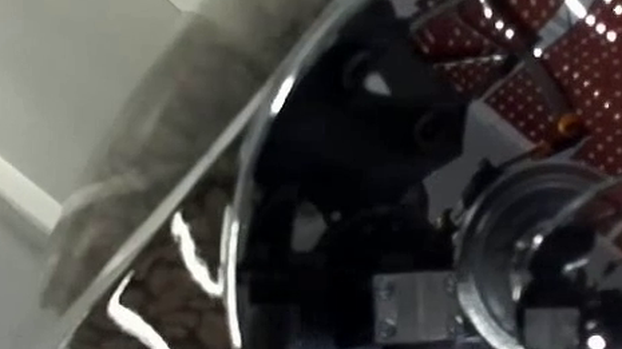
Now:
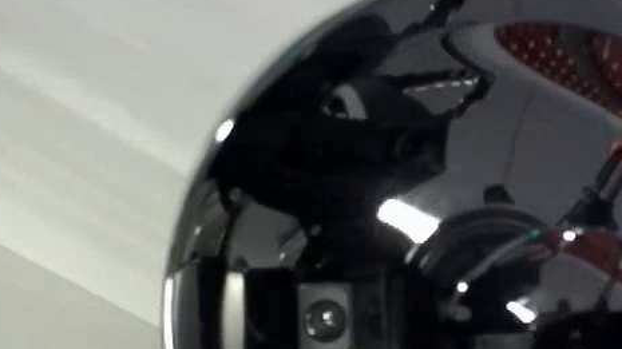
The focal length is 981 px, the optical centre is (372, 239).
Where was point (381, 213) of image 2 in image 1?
moved
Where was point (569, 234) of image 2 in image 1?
moved
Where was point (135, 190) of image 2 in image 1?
out of view
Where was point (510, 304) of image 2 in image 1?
moved
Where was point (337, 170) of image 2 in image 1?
moved
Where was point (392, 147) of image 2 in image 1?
moved
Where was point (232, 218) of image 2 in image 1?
moved
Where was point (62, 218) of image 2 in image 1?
out of view
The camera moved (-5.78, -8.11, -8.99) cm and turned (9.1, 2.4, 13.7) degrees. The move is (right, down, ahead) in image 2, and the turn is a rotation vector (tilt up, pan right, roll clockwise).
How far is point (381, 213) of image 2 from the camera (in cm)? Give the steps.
Match in image 1: it moved, so can't triangulate
Depth ≈ 17.8 cm
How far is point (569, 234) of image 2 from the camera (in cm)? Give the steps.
Match in image 1: it moved, so can't triangulate
Depth ≈ 17.6 cm
